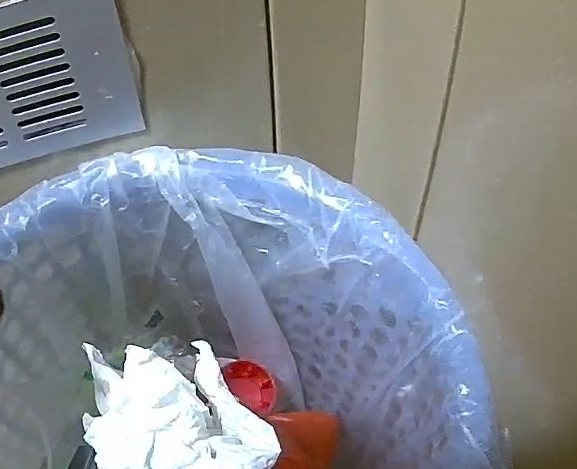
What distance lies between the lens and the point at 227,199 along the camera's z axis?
255 mm

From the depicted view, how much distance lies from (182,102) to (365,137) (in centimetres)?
9.3

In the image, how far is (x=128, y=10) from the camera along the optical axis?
21.5cm

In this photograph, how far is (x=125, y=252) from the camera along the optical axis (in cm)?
26.8

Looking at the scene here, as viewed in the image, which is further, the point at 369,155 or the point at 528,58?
the point at 369,155

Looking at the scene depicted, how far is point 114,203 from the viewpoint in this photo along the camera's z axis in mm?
254

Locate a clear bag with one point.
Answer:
(241, 197)

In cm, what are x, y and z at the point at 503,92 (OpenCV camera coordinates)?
(6.8, -4.4, 17.3)

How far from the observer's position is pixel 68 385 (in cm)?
27.9

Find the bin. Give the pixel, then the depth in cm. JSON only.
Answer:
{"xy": [370, 278], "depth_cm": 23.2}

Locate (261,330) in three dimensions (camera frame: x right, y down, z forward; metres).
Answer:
(-0.013, 0.047, 0.292)

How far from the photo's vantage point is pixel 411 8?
0.213m

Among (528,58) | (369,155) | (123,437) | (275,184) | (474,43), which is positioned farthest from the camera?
(369,155)

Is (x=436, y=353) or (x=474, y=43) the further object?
(x=436, y=353)

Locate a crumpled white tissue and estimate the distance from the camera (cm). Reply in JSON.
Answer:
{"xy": [173, 431], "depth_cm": 11.8}

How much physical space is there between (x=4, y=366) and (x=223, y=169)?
0.133m

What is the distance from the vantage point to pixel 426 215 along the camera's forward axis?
9.87 inches

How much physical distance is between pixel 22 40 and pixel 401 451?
21.5cm

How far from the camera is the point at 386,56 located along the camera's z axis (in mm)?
246

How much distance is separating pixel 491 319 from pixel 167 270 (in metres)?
0.148
